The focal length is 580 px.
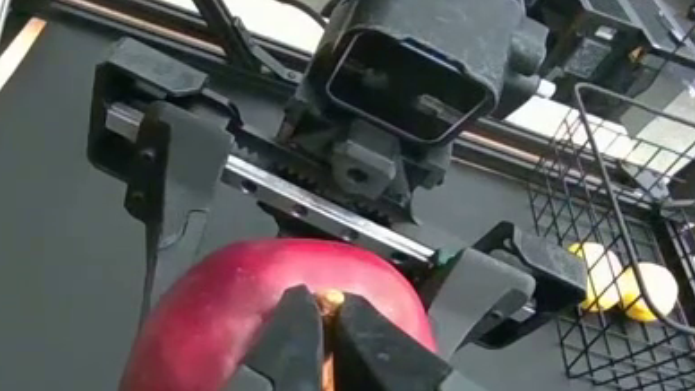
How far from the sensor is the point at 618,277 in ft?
1.794

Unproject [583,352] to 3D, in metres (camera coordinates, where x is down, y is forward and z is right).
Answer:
(0.138, 0.530, 0.203)

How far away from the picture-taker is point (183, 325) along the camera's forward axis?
109 millimetres

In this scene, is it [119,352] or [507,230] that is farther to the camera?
[119,352]

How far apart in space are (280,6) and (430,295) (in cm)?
59.8

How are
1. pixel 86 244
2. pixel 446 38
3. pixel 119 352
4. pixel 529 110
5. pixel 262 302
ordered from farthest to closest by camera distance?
1. pixel 529 110
2. pixel 86 244
3. pixel 119 352
4. pixel 446 38
5. pixel 262 302

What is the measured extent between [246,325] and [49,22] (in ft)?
1.809

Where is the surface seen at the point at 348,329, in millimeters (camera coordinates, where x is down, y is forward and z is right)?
(20, 89, 0)

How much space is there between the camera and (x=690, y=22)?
351.4cm

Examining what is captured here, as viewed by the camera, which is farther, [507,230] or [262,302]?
[507,230]

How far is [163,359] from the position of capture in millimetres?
108

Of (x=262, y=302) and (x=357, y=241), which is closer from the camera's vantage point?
(x=262, y=302)

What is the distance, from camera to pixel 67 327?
36.5 cm

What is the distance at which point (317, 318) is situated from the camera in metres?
0.092

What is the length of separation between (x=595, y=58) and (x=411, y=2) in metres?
2.273

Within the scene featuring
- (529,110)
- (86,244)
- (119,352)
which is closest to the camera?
(119,352)

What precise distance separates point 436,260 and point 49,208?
33.2 centimetres

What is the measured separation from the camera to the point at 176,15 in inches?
23.57

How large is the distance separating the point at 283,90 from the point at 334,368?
1.740 ft

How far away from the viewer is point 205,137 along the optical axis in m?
0.172

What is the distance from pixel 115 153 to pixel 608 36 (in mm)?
2250

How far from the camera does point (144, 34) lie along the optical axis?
56.2 centimetres

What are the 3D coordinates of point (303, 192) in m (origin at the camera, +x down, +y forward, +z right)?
(-0.001, 0.201, -0.016)
